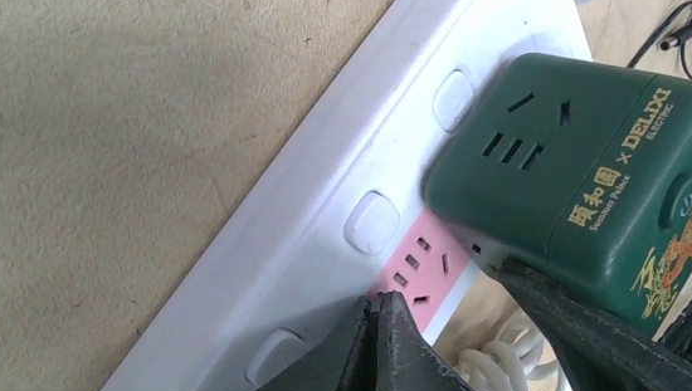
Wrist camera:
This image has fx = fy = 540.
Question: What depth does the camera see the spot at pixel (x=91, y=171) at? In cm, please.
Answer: 12.6 centimetres.

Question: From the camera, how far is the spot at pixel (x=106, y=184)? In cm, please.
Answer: Estimated at 12.9 centimetres.

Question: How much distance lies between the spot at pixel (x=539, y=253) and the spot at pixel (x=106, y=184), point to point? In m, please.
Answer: ~0.099 metres

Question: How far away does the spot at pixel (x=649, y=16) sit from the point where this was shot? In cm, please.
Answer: 27.2 centimetres from the camera.

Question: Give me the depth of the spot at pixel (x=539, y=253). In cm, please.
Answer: Maybe 11.9 centimetres.

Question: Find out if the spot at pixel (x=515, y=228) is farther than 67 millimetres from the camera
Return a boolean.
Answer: true

